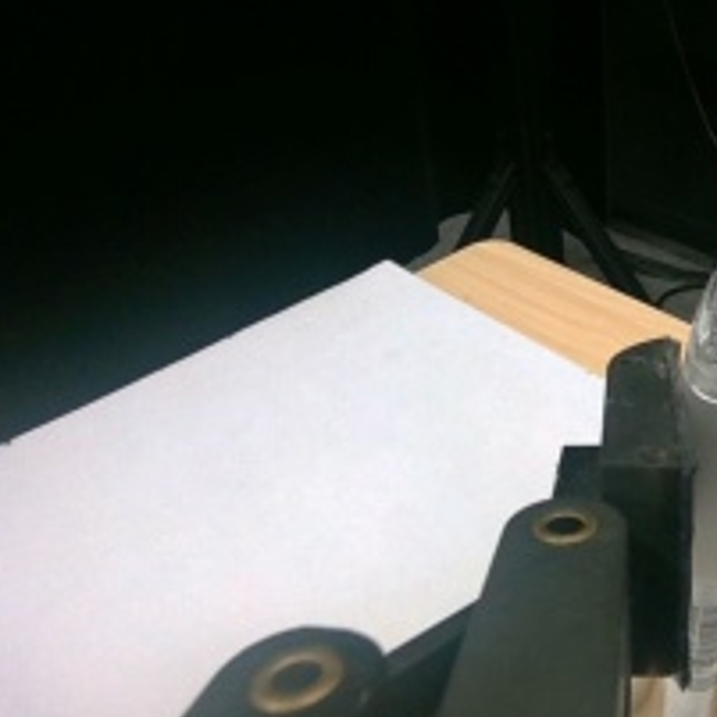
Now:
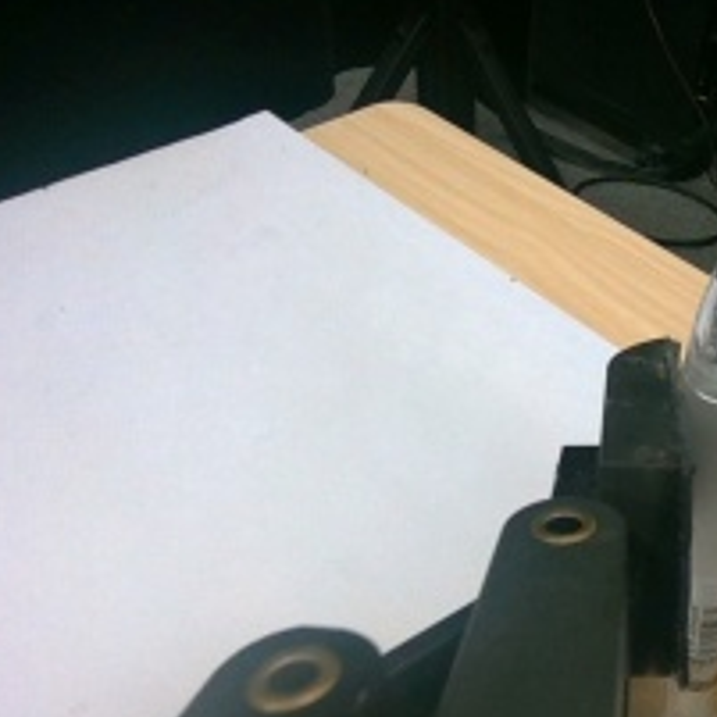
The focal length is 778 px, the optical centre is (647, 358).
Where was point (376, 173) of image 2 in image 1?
[475, 299]
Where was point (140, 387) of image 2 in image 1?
[305, 478]
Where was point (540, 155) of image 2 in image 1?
[625, 273]
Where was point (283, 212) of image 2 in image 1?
[404, 337]
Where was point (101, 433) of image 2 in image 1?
[279, 514]
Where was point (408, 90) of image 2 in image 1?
[502, 230]
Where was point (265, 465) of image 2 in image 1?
[400, 531]
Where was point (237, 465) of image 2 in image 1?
[379, 532]
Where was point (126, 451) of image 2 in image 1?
[297, 526]
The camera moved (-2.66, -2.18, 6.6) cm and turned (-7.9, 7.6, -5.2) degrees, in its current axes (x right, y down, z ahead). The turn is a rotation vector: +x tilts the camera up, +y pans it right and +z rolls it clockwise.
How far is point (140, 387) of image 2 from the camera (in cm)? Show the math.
Same point in image 1: (305, 478)
Lens distortion: small
Without the rotation = (305, 478) rotated by (7.9, -7.6, 5.2) degrees = (172, 336)
Disparity in y = 336 - 387 = -51 px
Pixels from centre = 336 - 358 = -22 px
Depth = (focal length * move down - pixels from centre * move ahead) / disparity = (778 * (-2.18) - (-22) * 6.6) / (-51) = (-1696.04 - (-145.2)) / (-51) = -1550.84 / (-51) = 30.4 cm
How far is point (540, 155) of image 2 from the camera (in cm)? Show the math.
Same point in image 1: (625, 273)
Lens distortion: small
Without the rotation = (625, 273) rotated by (7.9, -7.6, 5.2) degrees = (532, 154)
Disparity in x = 532 - 540 = -8 px, too small to triangulate
Depth: about 141.8 cm
